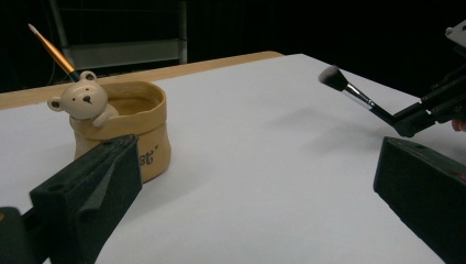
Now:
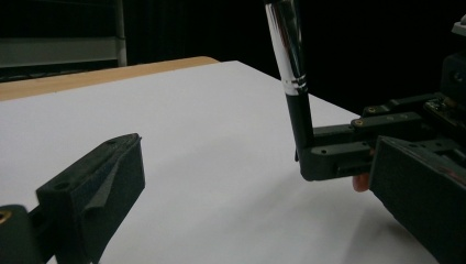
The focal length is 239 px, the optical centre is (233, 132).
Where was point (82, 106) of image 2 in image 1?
[191, 87]
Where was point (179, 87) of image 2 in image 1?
[258, 75]
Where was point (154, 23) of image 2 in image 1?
[210, 25]
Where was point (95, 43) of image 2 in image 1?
[161, 45]
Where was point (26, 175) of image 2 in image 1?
[174, 129]
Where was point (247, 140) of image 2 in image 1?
[322, 116]
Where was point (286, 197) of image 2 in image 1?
[360, 157]
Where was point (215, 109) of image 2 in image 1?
[291, 92]
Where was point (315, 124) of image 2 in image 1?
[382, 107]
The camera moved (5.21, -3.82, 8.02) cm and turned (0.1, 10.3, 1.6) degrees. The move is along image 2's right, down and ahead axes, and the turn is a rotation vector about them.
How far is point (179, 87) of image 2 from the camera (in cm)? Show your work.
Match in image 1: (258, 75)
Lens distortion: small
With the camera's turn undone = (258, 75) rotated by (-0.1, -10.3, -1.6) degrees = (213, 75)
Parallax in x = 213 - 179 = 34 px
Pixels from centre = 213 - 233 = -20 px
Depth = (focal length * move right - pixels from centre * move ahead) / parallax = (239 * 5.21 - (-20) * 8.02) / 34 = (1245.19 - (-160.4)) / 34 = 1405.59 / 34 = 41.3 cm
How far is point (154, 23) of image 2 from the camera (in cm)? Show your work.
Match in image 1: (210, 25)
Lens distortion: small
With the camera's turn undone = (210, 25) rotated by (-0.1, -10.3, -1.6) degrees = (162, 23)
Parallax in x = 162 - 154 = 8 px, too small to triangulate
Depth ~ 207.6 cm
